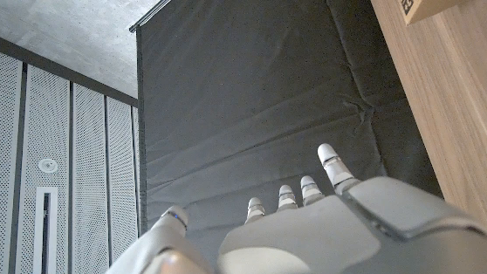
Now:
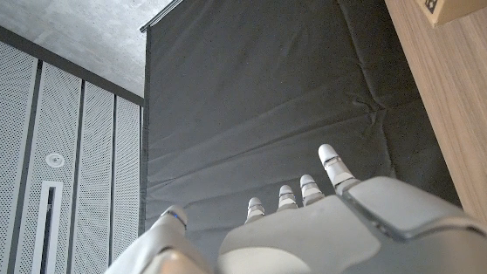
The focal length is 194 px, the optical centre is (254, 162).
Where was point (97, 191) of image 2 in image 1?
[93, 194]
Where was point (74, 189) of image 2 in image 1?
[70, 193]
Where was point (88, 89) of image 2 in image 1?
[77, 91]
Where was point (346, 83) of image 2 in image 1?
[336, 83]
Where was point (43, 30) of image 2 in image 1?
[26, 32]
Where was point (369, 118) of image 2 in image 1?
[359, 117]
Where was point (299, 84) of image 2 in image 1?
[292, 84]
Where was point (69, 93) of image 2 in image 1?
[58, 96]
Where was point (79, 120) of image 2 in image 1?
[70, 124]
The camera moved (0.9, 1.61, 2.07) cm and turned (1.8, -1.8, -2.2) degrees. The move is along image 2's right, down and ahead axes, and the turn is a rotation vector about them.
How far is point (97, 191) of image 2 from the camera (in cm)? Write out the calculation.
In image 1: (93, 194)
Lens distortion: small
With the camera's turn undone = (93, 194) rotated by (-1.8, 1.8, 2.2) degrees = (101, 193)
Shift in x = 101 - 97 = 4 px, too small to triangulate
Depth by eye ≈ 115.9 cm
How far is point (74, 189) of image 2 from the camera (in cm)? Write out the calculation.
In image 1: (70, 193)
Lens distortion: small
With the camera's turn undone = (70, 193) rotated by (-1.8, 1.8, 2.2) degrees = (79, 191)
Shift in x = 79 - 74 = 5 px, too small to triangulate
Depth by eye ≈ 107.4 cm
